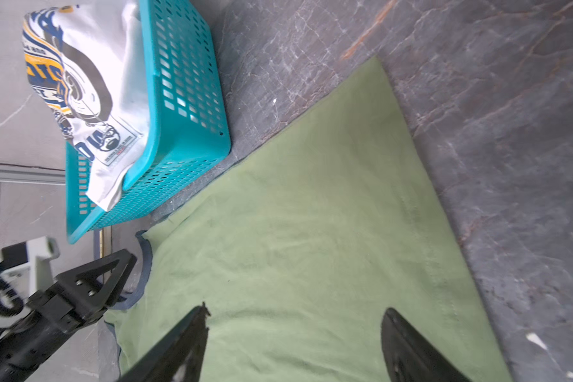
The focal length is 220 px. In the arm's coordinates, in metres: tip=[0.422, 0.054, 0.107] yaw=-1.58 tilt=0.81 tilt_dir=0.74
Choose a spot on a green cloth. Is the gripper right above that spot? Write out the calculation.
Green cloth: pixel (315, 239)
Where the gripper would land: (368, 272)
Offset right in the picture ~ -0.048 m
Offset up in the picture ~ 0.022 m
Picture right, in the arm's axes = (cos(yaw), sin(yaw)) = (cos(-1.58), sin(-1.58)) = (-0.009, -1.000)
Picture up, in the arm's axes = (-sin(yaw), cos(yaw)) = (1.000, -0.009)
Move = offset right * picture right + offset up * picture up = -0.048 * (-0.009, -1.000) + 0.022 * (1.000, -0.009) = (0.022, 0.048) m
Goal = tip + move = (0.422, 0.054) + (0.022, 0.048) = (0.444, 0.102) m
Length of the move = sqrt(0.022**2 + 0.048**2) = 0.053 m
Lined up (within 0.02 m)? 0.053 >= 0.02, so no
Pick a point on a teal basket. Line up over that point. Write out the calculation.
Teal basket: pixel (188, 142)
Where the gripper would land: (368, 272)
Offset right in the picture ~ -0.150 m
Offset up in the picture ~ 0.107 m
Picture right, in the arm's axes = (cos(yaw), sin(yaw)) = (cos(-1.58), sin(-1.58)) = (-0.009, -1.000)
Picture up, in the arm's axes = (-sin(yaw), cos(yaw)) = (1.000, -0.009)
Move = offset right * picture right + offset up * picture up = -0.150 * (-0.009, -1.000) + 0.107 * (1.000, -0.009) = (0.108, 0.149) m
Goal = tip + move = (0.422, 0.054) + (0.108, 0.149) = (0.530, 0.203) m
Length of the move = sqrt(0.108**2 + 0.149**2) = 0.184 m
Lined up before moving (within 0.02 m)? 0.184 >= 0.02, so no
